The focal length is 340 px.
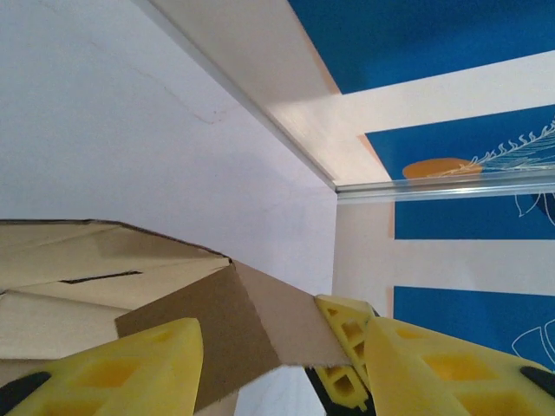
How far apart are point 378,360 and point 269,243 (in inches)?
18.77

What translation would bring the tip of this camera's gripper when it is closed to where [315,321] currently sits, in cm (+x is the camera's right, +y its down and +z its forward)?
(1.8, 2.6, 8.8)

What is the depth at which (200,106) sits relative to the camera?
1.400 feet

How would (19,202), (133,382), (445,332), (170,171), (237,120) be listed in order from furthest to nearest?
1. (445,332)
2. (237,120)
3. (170,171)
4. (19,202)
5. (133,382)

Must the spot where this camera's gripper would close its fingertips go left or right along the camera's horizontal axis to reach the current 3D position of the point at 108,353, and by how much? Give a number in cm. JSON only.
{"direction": "left", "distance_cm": 3.8}

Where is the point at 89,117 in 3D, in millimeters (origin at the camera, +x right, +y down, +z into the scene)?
(-166, -80, 298)

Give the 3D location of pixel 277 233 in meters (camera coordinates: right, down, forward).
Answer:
(0.000, 0.044, 0.583)

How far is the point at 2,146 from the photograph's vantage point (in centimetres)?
24.0

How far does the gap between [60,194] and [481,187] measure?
796mm

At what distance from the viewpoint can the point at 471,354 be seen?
70mm

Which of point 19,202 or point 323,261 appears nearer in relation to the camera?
point 19,202

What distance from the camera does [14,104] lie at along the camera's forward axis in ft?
0.815

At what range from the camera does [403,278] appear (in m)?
0.791

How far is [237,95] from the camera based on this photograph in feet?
1.661

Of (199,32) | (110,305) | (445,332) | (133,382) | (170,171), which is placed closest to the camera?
(133,382)

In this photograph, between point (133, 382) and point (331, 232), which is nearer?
point (133, 382)

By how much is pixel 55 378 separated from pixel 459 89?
0.552 metres

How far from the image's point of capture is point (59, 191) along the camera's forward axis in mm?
273

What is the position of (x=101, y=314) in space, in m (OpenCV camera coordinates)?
(-0.153, 0.092, 0.292)

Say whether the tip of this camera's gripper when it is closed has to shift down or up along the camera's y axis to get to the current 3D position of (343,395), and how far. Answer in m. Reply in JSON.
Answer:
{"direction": "down", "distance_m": 0.070}

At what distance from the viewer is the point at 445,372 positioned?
7.2cm

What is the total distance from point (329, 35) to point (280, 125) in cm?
21.9

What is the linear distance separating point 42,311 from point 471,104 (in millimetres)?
585

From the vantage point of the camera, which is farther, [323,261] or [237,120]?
[323,261]

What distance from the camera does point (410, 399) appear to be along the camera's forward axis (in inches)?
2.51

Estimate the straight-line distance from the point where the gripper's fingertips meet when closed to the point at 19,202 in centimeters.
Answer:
24.9

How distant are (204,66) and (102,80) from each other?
0.164 meters
